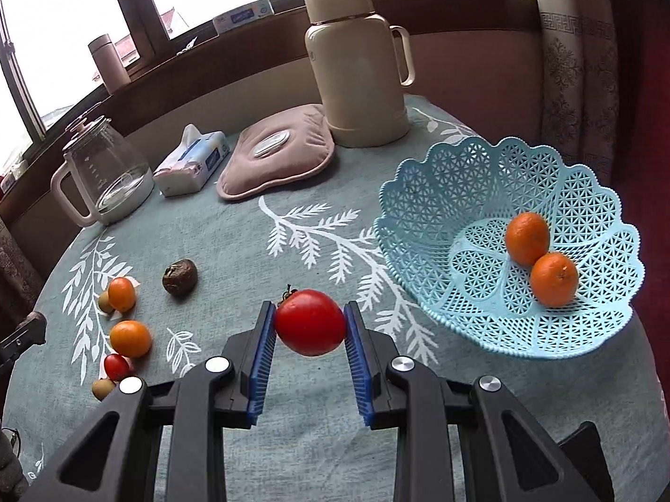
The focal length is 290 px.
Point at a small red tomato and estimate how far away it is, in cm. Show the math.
Position in the image: (309, 321)
Edges: (288, 297), (332, 350)
Apparent size = √((332 - 288)² + (350 - 297)²) = 69 px
True size ≈ 2.7 cm
Distance from the camera = focal length × true size / apparent size = 290 × 2.7 / 69 = 11.3 cm
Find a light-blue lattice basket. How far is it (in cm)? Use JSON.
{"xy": [447, 208], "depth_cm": 23.8}
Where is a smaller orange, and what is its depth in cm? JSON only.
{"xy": [120, 291], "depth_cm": 27.4}
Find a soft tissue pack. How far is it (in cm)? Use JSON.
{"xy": [188, 166], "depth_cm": 42.2}
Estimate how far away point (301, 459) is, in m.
0.139
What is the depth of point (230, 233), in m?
0.326
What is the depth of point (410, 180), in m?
0.232
